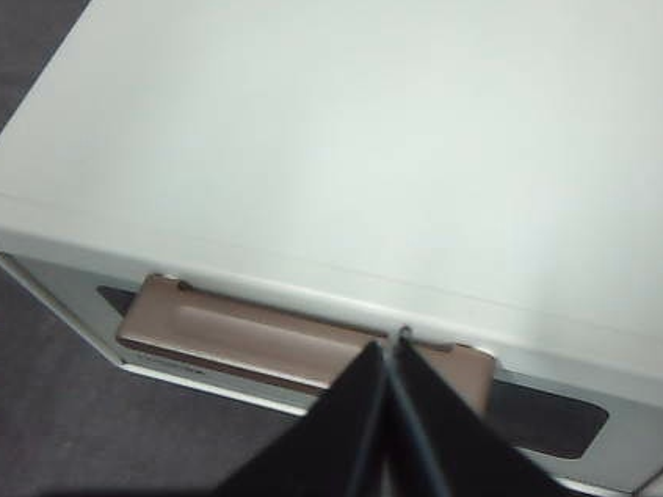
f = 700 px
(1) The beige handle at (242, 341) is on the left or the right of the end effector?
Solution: left
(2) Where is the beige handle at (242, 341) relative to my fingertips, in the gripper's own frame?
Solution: left 53 millimeters; down 56 millimeters; forward 100 millimeters
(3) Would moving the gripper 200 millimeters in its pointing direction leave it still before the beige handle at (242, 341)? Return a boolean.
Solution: false
